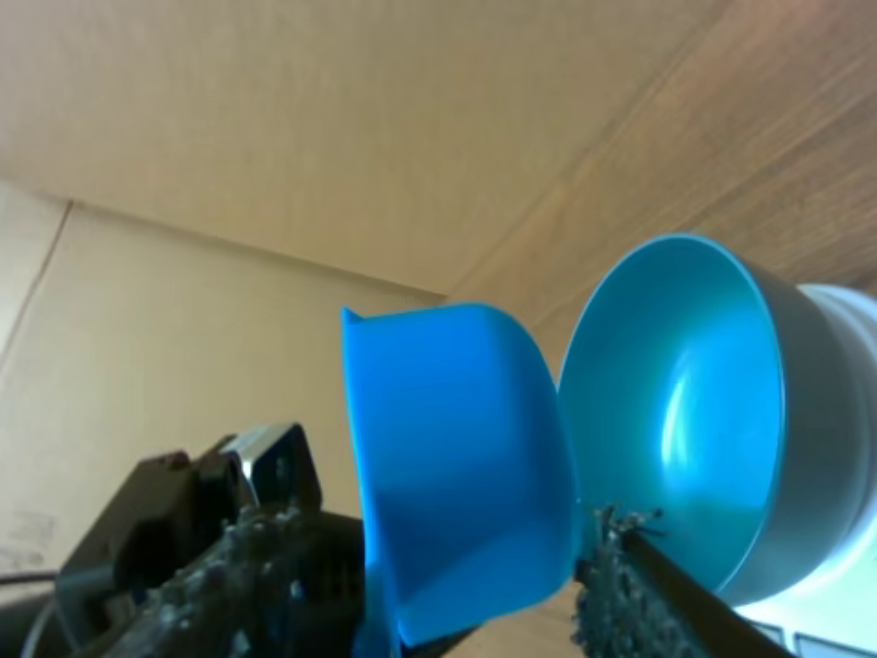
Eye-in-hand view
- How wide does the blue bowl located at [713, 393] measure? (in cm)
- 15.8 cm
